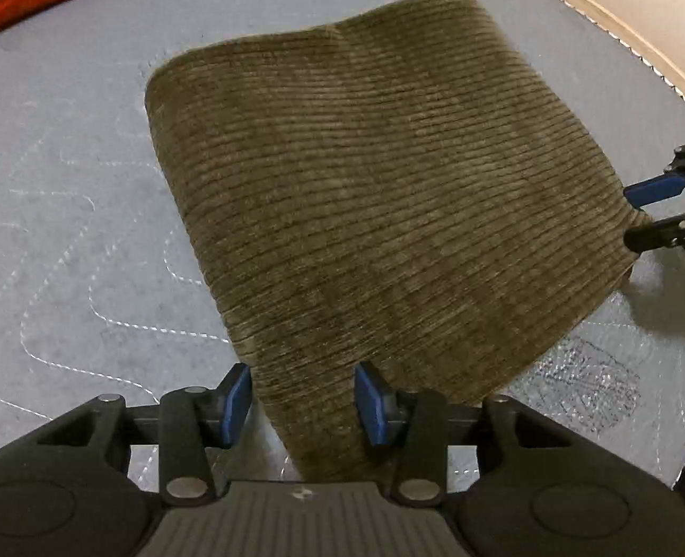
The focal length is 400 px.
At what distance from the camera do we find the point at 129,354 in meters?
0.169

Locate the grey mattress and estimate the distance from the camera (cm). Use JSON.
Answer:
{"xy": [25, 199], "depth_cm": 20.7}

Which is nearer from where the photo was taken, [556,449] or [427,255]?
[556,449]

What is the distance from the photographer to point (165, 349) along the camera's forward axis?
0.173 meters

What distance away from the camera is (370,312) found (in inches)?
5.56

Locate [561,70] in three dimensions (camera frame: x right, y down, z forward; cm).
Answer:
(28.5, -26.0, 39.7)

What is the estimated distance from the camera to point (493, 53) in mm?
231

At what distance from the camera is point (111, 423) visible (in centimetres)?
7.3

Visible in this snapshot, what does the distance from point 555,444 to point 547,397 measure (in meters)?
0.124

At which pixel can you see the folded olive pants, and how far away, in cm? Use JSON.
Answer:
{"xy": [370, 199], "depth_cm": 15.7}

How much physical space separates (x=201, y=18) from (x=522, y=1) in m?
0.584

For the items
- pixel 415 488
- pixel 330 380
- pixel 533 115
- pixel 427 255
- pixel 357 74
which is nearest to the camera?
pixel 415 488

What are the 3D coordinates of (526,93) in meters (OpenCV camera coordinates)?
(0.131, -0.127, 0.233)

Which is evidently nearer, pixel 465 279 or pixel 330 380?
pixel 330 380

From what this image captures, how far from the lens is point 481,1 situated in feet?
1.626

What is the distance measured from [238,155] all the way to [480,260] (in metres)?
0.108

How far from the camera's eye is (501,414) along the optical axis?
84 millimetres

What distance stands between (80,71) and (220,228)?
1.076ft

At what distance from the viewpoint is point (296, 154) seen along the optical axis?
0.512ft
